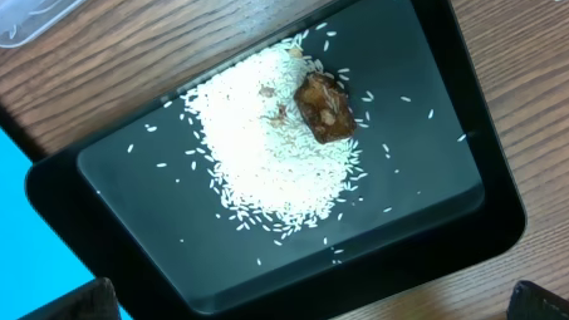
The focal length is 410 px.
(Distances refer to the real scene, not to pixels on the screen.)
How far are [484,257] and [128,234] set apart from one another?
0.832 feet

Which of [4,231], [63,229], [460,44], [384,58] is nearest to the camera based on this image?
[460,44]

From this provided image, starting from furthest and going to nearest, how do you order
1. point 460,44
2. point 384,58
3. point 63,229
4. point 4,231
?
point 4,231 > point 63,229 > point 384,58 > point 460,44

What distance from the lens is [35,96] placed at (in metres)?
0.278

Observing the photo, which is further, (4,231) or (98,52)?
(4,231)

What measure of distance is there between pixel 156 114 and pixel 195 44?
0.054 meters

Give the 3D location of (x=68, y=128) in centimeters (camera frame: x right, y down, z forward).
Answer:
(-14.6, -2.1, 28.6)

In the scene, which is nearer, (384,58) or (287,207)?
(384,58)

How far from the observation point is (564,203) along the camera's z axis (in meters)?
0.279

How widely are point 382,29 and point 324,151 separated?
8.5 cm

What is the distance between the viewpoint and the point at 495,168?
0.251 m

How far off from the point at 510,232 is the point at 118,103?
270 millimetres

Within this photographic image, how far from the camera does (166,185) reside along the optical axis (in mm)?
295

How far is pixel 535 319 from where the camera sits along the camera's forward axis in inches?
3.18

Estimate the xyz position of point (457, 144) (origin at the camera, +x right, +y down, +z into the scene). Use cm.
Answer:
(11.7, -1.0, 26.7)

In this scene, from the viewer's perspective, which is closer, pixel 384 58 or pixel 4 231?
pixel 384 58

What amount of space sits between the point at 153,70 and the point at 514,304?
23.9 centimetres

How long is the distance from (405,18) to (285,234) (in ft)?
0.558

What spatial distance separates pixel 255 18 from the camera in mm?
246

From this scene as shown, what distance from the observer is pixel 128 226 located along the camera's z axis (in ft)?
1.025

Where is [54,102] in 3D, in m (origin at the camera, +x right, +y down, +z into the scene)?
(-0.152, -0.038, 0.278)

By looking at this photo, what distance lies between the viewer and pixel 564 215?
283 millimetres

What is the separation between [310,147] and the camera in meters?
0.271
